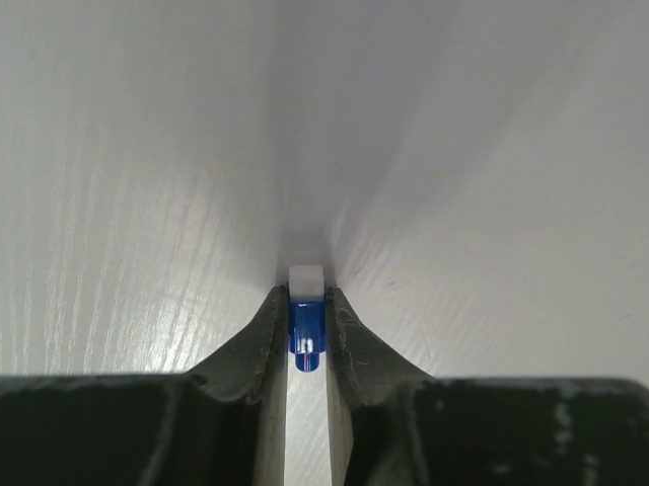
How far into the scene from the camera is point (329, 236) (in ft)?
0.459

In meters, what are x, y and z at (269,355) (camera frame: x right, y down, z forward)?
(-0.011, 0.023, 0.087)

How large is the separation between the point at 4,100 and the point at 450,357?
0.558 feet

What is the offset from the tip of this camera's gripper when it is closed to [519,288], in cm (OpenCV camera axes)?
(7.6, -0.2, 0.9)

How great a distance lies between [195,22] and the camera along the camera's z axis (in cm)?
10.5

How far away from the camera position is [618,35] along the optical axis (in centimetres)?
11.6

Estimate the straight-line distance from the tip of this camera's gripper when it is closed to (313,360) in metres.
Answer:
0.024

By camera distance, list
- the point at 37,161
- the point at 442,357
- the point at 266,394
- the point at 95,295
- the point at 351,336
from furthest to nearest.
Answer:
the point at 442,357
the point at 95,295
the point at 37,161
the point at 351,336
the point at 266,394

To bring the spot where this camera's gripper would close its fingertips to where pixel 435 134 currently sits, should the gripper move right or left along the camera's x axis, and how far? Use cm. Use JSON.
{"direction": "right", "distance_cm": 3.7}

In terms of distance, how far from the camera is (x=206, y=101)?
115mm

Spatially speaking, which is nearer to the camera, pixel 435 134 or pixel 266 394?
pixel 266 394

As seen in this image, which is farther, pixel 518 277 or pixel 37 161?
pixel 518 277

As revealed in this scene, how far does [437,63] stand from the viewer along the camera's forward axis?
115mm

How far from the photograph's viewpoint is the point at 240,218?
0.134m

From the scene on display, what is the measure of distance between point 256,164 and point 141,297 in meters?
0.063

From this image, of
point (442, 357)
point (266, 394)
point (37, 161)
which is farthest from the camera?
point (442, 357)

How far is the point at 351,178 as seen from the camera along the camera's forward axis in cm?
13.0

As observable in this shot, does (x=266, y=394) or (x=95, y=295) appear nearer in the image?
(x=266, y=394)

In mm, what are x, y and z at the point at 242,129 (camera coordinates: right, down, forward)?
(-23, -31, 120)

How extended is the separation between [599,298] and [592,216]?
3.8 centimetres

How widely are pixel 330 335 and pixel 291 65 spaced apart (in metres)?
0.069

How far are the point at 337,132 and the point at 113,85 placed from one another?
6.0 cm

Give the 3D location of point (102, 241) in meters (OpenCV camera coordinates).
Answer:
(-0.069, 0.000, 0.134)

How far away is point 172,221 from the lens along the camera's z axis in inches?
5.21

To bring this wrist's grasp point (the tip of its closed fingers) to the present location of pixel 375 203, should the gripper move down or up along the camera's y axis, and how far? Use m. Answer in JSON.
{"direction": "up", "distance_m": 0.031}

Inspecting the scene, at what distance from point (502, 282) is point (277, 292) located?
81mm

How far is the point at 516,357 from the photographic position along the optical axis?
0.178 meters
